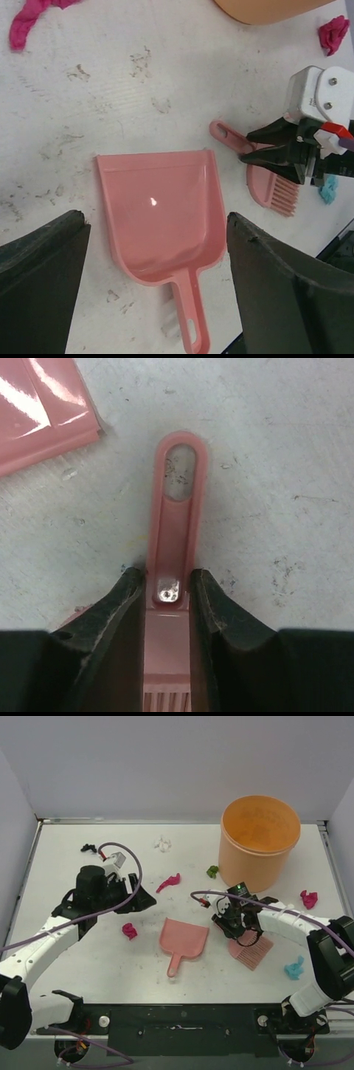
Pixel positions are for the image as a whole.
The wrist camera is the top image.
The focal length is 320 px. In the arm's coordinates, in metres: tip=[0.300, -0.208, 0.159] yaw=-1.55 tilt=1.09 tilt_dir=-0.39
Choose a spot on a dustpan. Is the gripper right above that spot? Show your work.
Dustpan: pixel (164, 214)
Going straight down, the gripper lands at: (52, 209)
Error right in the picture ≈ 0.119 m
Error up in the picture ≈ -0.005 m
Picture right, in the arm's axes = (cos(yaw), sin(yaw)) = (cos(-1.55), sin(-1.55)) = (0.021, -1.000)
Picture up, in the arm's axes = (-sin(yaw), cos(yaw)) = (1.000, 0.021)
Move = error right · picture right + error up · picture up = 0.119 · (0.021, -1.000) + (-0.005) · (1.000, 0.021) = (-0.003, -0.119) m
Goal = tip + move = (0.300, -0.208) + (-0.003, -0.119) = (0.297, -0.327) m
Length of the move = √((-0.003)² + (-0.119)²) = 0.119 m
Lined up (within 0.02 m)? 0.119 ≥ 0.02, so no
